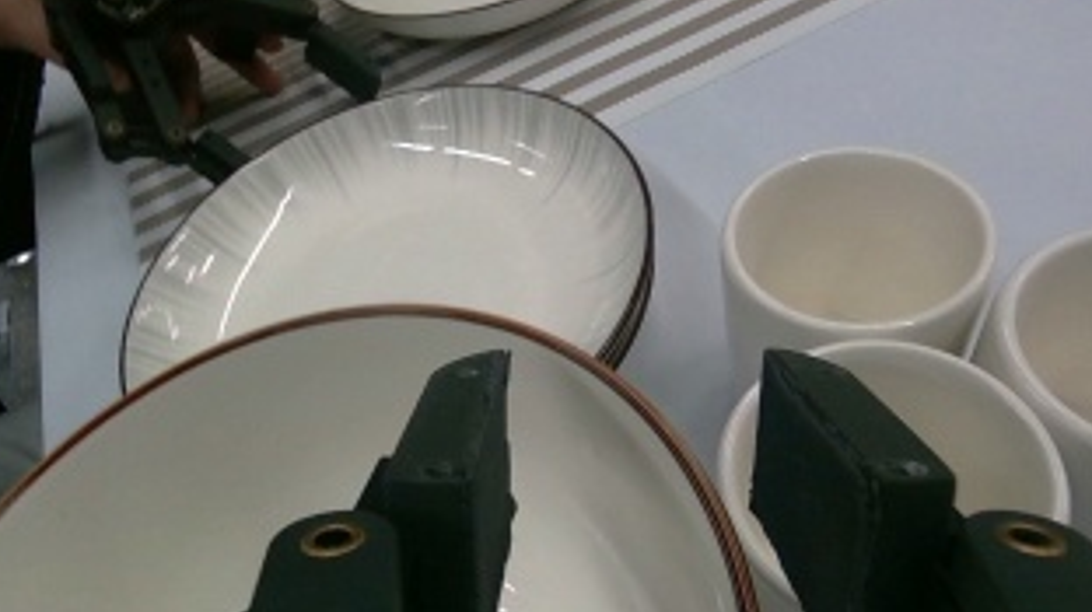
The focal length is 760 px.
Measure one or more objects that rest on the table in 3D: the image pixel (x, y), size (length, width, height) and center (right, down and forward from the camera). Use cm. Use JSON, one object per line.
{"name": "white ceramic cup", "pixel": [827, 246], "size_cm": [6.2, 5.9, 6.9], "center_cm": [8.0, 0.5, 20.4]}

